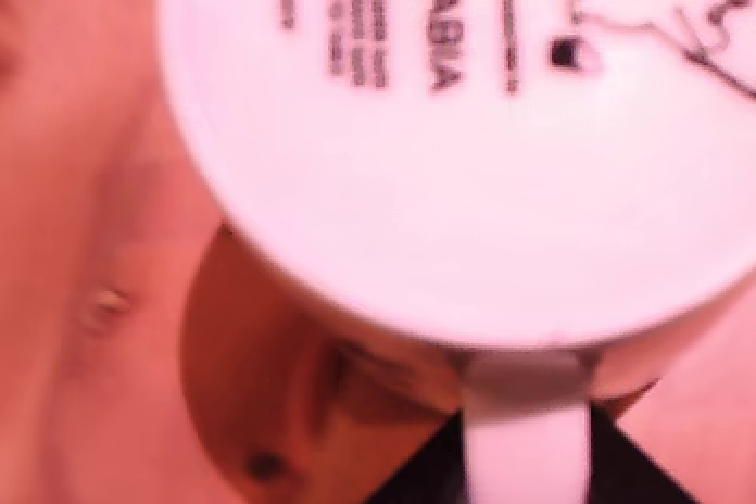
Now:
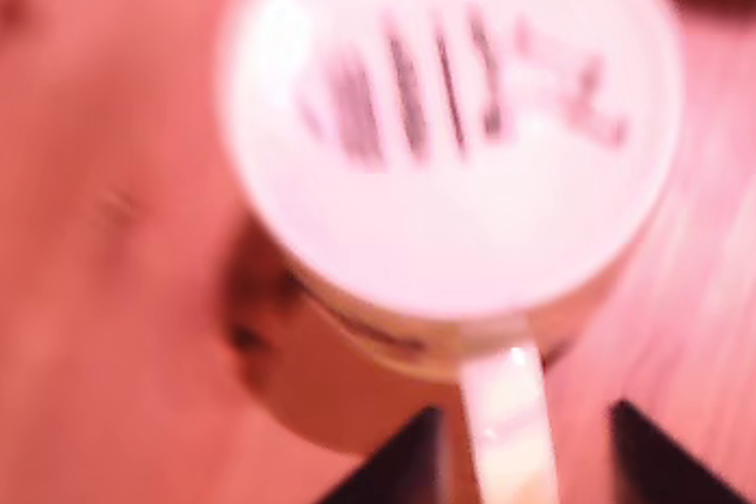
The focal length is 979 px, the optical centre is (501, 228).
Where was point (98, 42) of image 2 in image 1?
[81, 95]
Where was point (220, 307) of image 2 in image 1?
[235, 424]
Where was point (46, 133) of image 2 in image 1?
[16, 210]
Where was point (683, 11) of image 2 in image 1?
out of view
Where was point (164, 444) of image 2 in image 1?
out of view
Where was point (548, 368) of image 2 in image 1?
hidden
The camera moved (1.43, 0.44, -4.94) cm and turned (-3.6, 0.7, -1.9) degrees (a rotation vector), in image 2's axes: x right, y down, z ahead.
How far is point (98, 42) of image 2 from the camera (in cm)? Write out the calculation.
In image 1: (81, 95)
Lens distortion: small
Without the rotation = (81, 95) rotated by (3.6, -0.7, 1.9) degrees = (68, 16)
Disparity in x = 68 - 98 = -30 px
Pixels from centre = 68 - 501 = -433 px
Depth = (focal length * move right - pixels from centre * move ahead) / disparity = (979 * 1.43 - (-433) * (-4.94)) / (-30) = (1399.97 - 2139.02) / (-30) = -739.05 / (-30) = 24.6 cm
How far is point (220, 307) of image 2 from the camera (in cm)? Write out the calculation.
In image 1: (235, 424)
Lens distortion: small
Without the rotation = (235, 424) rotated by (3.6, -0.7, 1.9) degrees = (220, 352)
Disparity in y = 352 - 307 = 45 px
Pixels from centre = 352 - 228 = 124 px
Depth = (focal length * move down - pixels from centre * move ahead) / disparity = (979 * 0.44 - 124 * (-4.94)) / 45 = (430.76 - (-612.56)) / 45 = 1043.32 / 45 = 23.2 cm
